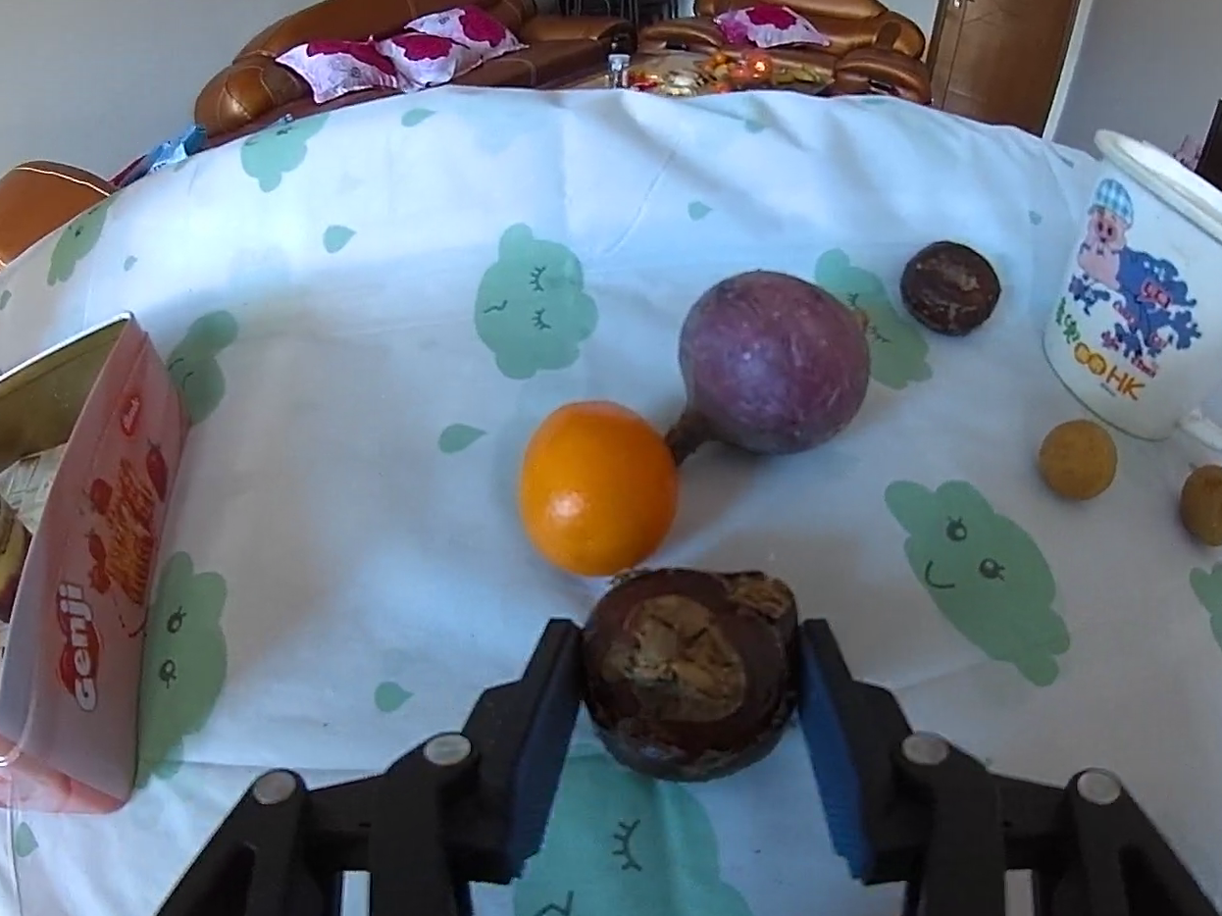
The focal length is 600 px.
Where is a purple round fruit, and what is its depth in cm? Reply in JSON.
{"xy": [773, 363], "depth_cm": 13.3}
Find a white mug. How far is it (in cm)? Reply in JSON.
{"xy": [1154, 304], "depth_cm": 15.2}
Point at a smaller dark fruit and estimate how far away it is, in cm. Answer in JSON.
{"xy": [952, 284], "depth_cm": 20.4}
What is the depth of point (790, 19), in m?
2.479
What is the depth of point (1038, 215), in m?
0.231
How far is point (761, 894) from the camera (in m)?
0.095
